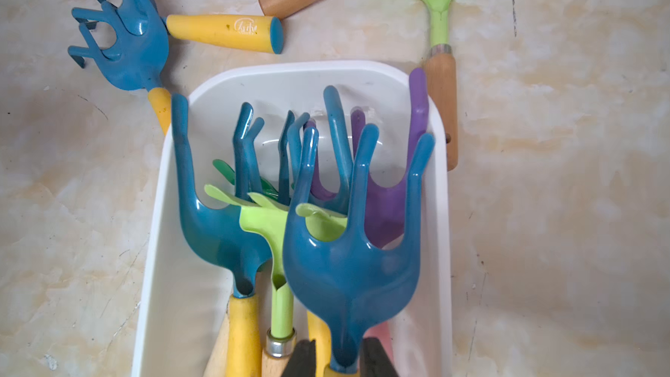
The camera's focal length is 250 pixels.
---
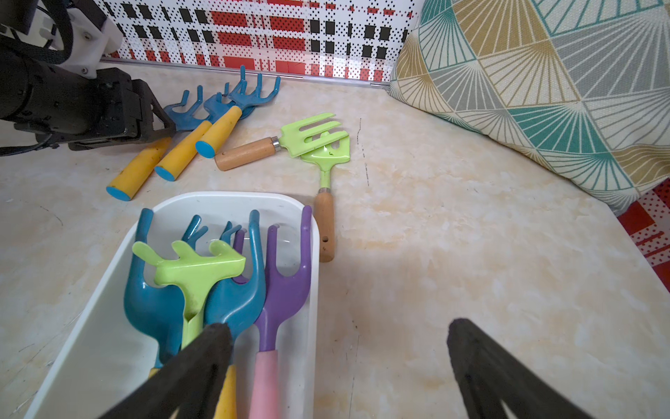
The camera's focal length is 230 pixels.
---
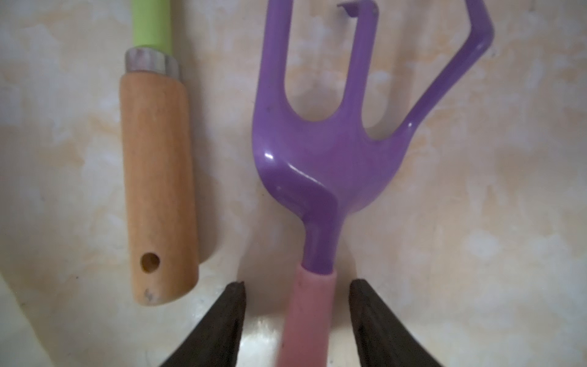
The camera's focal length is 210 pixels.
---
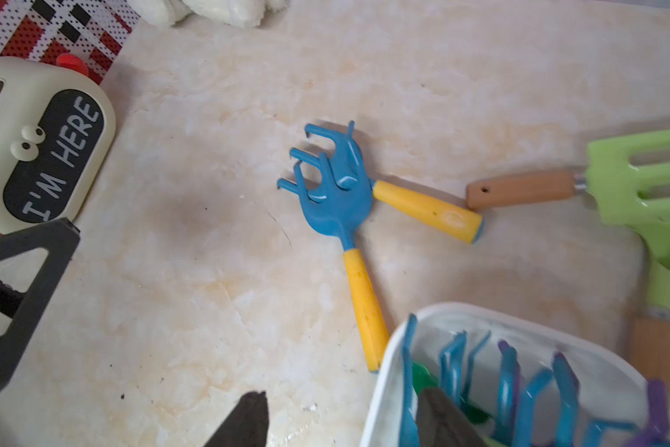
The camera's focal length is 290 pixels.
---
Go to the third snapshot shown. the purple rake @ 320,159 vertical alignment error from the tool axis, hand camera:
up: 6.1 cm
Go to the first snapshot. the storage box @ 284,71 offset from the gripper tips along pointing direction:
11.2 cm
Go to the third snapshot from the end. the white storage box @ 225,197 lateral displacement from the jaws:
left: 11.2 cm
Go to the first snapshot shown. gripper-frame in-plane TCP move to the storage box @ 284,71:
left: 3.3 cm, then up: 9.2 cm
